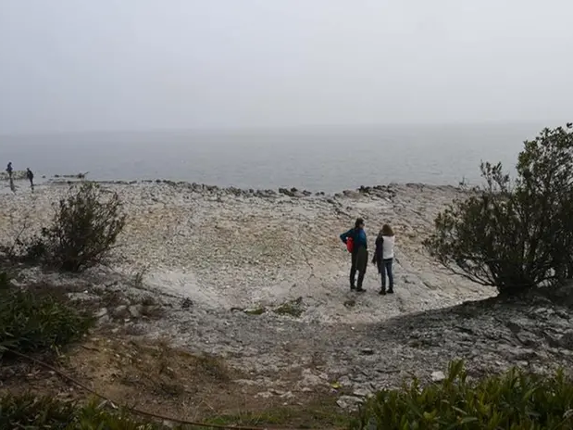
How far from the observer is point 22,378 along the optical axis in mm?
6409

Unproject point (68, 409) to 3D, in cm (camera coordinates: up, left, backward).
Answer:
(-191, 214, -508)

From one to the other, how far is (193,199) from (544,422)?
25.5 metres

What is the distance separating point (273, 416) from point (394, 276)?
1043 centimetres

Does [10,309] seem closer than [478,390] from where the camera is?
No

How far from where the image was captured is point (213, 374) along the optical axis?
7.40 metres

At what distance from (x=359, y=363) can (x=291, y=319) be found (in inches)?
150

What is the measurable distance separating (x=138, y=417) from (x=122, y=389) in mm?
939

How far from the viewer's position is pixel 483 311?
9.57m

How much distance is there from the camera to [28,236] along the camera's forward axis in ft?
66.0

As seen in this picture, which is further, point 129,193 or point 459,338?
point 129,193

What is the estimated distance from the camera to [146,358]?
25.1 ft

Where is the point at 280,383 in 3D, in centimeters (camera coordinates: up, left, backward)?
(-241, 8, -726)

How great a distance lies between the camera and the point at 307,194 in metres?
33.3

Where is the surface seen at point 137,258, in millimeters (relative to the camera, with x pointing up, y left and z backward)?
(-1423, 4903, -16933)

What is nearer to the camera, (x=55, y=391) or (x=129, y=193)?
(x=55, y=391)

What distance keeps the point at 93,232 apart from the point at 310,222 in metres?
10.6

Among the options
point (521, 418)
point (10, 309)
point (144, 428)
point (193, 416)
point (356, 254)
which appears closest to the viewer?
point (521, 418)

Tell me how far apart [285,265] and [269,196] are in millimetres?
14166

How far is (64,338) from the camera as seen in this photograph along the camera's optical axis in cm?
733

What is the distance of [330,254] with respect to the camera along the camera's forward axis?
17883mm

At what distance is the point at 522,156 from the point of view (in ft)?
31.8

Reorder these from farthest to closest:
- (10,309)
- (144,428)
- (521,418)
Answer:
1. (10,309)
2. (144,428)
3. (521,418)
